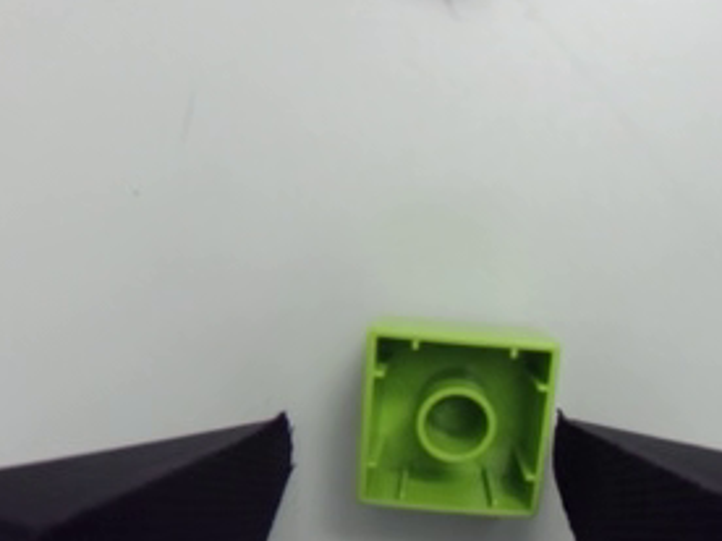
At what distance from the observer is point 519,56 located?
0.11 m

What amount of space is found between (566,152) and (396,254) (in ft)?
0.13

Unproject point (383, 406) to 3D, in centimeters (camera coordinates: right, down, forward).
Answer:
(0.4, 2.5, 10.6)

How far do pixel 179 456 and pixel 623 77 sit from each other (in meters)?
0.11

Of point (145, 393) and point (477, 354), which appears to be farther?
point (145, 393)

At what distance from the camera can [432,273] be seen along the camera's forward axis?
11.6 centimetres

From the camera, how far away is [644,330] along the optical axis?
0.11 meters

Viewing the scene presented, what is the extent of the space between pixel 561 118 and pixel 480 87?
18 millimetres

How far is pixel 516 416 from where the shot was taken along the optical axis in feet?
0.33

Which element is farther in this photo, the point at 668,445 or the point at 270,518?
the point at 270,518

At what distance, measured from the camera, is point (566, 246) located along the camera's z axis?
0.370 feet

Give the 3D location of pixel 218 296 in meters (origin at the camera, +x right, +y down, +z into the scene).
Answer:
(-0.030, 0.005, 0.123)

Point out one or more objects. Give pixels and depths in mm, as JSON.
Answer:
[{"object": "lime brick", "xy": [459, 419], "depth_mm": 103}]

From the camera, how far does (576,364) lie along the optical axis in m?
0.11

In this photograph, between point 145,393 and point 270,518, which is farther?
point 145,393

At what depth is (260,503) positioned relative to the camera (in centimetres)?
9.6

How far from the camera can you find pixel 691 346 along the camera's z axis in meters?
0.11

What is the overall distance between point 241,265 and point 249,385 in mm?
25
